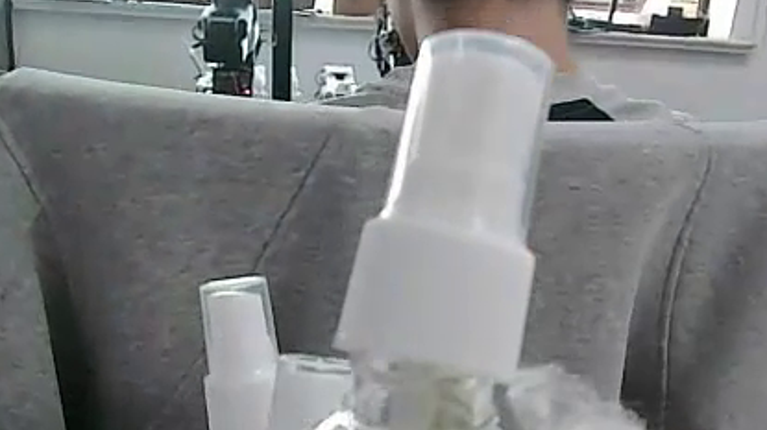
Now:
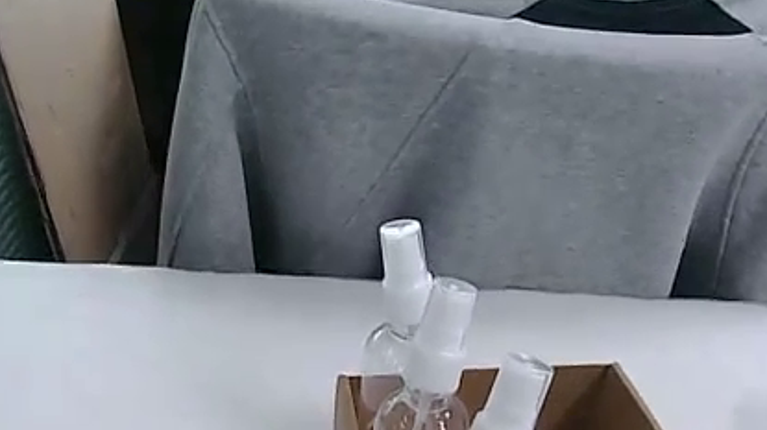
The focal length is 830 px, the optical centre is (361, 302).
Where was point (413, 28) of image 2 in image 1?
[255, 113]
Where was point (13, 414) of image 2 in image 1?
out of view
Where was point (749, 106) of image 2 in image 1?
[674, 191]
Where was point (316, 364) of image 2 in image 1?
out of view
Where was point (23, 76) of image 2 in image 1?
out of view
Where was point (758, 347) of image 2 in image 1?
out of view
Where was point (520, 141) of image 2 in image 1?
hidden
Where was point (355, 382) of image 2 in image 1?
out of view
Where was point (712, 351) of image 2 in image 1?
out of view
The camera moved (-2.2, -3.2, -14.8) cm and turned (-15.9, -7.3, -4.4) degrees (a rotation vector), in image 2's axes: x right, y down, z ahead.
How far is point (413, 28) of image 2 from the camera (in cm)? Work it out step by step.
Same point in image 1: (255, 113)
Lens distortion: small
With the camera's turn undone = (255, 113) rotated by (15.9, 7.3, 4.4) degrees = (382, -155)
Shift in y = -155 - 28 = -183 px
Pixels from centre = -155 - 302 = -457 px
Depth = (focal length * move down - pixels from centre * move ahead) / shift = (830 * (-3.2) - (-457) * (-14.8)) / (-183) = (-2656 - 6763.6) / (-183) = -9419.6 / (-183) = 51.5 cm
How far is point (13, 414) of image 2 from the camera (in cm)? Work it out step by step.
Same point in image 1: out of view, so can't triangulate
Depth by eye ≈ 46.4 cm
